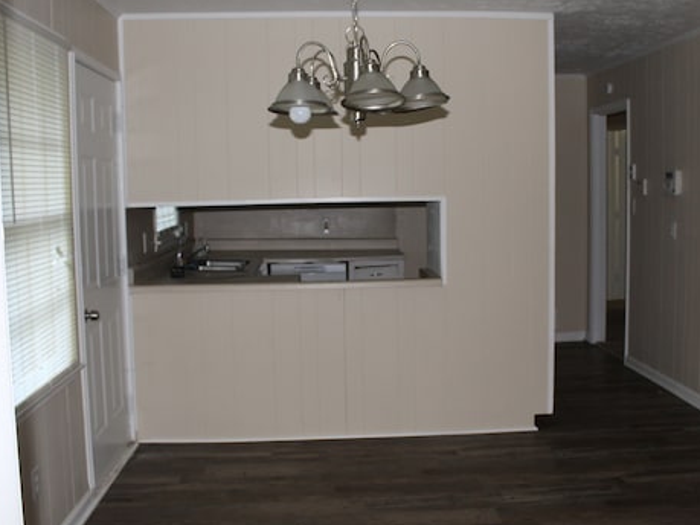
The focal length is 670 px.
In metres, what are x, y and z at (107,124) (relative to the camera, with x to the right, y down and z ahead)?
(-1.40, -0.80, 3.93)

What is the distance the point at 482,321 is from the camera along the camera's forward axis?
426cm

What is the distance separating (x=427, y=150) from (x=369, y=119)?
408 mm

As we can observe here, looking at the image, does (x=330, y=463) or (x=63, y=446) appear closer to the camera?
(x=63, y=446)

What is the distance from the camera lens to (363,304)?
4.23 m

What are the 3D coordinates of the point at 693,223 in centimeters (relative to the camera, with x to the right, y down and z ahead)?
(245, -28, 461)

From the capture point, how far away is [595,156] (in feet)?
20.7

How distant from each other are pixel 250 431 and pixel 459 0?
2.91 meters

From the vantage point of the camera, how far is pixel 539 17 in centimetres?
406

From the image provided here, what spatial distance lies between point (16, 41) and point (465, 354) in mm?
2977

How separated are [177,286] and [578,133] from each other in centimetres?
426

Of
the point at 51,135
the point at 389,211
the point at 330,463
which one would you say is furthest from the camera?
the point at 389,211

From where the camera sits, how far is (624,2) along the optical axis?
3.79 m

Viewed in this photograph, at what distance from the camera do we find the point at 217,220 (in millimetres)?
6421

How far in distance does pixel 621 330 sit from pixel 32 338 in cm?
596

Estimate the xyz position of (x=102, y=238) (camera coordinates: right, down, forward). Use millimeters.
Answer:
(-1362, -132, 3786)

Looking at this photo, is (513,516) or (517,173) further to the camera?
(517,173)

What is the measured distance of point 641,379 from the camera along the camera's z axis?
529 centimetres

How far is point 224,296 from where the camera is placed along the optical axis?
13.8ft

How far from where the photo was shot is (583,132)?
21.1 feet

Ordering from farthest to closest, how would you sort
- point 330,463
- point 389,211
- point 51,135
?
point 389,211 > point 330,463 > point 51,135

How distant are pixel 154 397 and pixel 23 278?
1.69 meters

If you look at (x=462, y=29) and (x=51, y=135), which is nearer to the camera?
(x=51, y=135)
